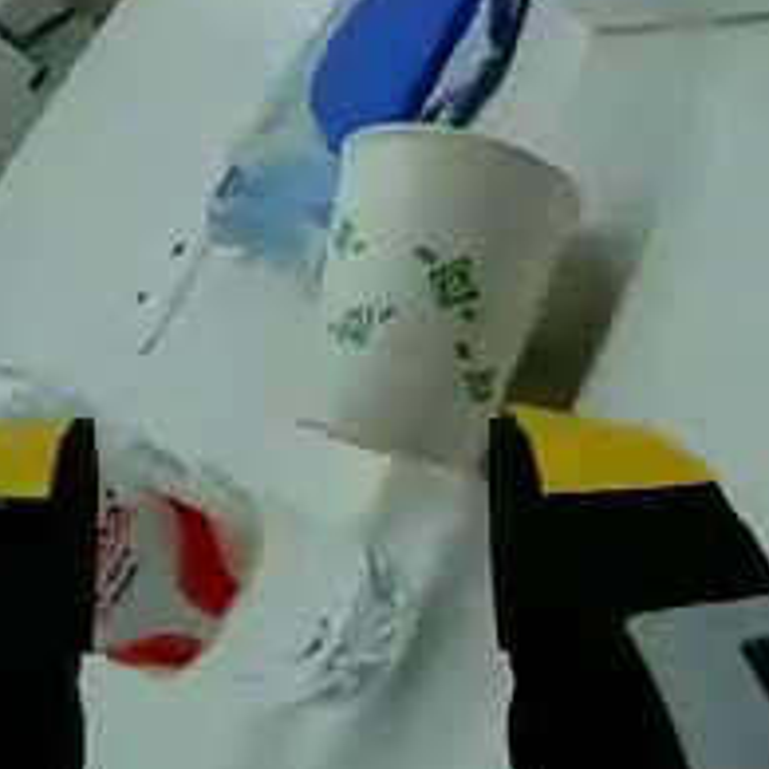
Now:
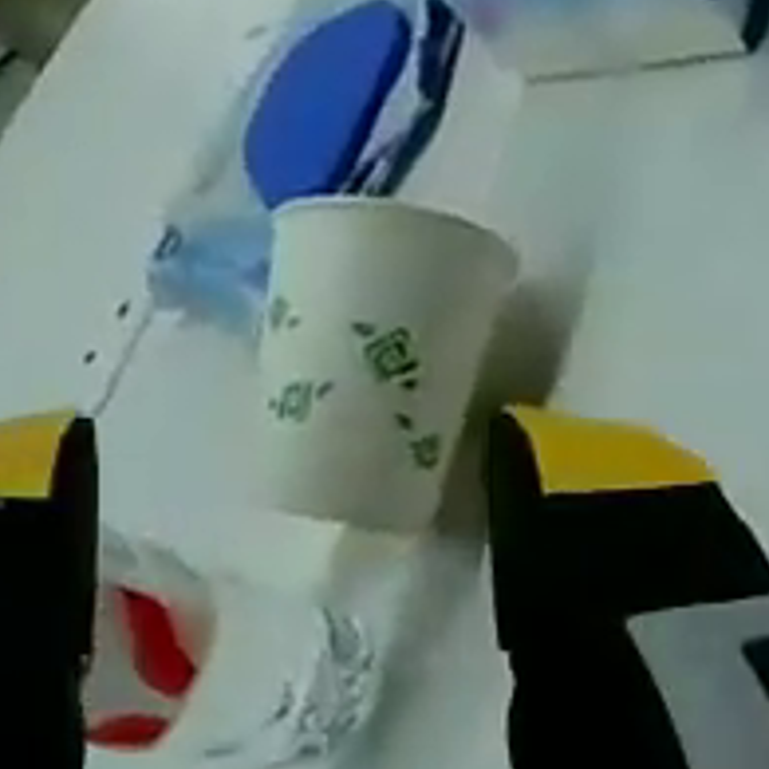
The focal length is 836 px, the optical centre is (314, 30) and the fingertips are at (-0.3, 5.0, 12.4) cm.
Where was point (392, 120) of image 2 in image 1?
[459, 69]
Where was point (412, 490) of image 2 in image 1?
[463, 424]
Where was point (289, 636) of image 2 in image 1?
[329, 570]
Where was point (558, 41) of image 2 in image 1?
out of view
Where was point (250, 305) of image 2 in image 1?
[310, 239]
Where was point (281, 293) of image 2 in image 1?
[348, 217]
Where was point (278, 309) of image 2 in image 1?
[343, 233]
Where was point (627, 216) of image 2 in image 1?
[691, 169]
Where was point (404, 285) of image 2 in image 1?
[470, 215]
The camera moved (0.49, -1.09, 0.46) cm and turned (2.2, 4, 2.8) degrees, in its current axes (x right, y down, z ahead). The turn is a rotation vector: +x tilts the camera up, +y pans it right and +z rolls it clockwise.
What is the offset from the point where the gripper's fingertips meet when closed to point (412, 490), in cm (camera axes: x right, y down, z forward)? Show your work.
Same point in image 1: (463, 424)
Lens distortion: too large to triangulate
Depth by eye: about 19.1 cm
Right of the camera: about 2.5 cm
Down from the camera: about 11.9 cm
From the fingertips = (right, down, depth) - fingertips = (2.5, 11.9, 19.1) - (-0.3, 5.0, 12.4) = (2.8, 6.9, 6.7) cm
Is that point where the fingertips would close? no
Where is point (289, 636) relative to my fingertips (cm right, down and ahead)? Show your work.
Same point in image 1: (329, 570)
Lens distortion: too large to triangulate
Depth by eye: about 17.8 cm
Right of the camera: about -0.7 cm
Down from the camera: about 16.0 cm
From the fingertips = (right, down, depth) - fingertips = (-0.7, 16.0, 17.8) - (-0.3, 5.0, 12.4) = (-0.4, 11.0, 5.4) cm
Is that point where the fingertips would close? no
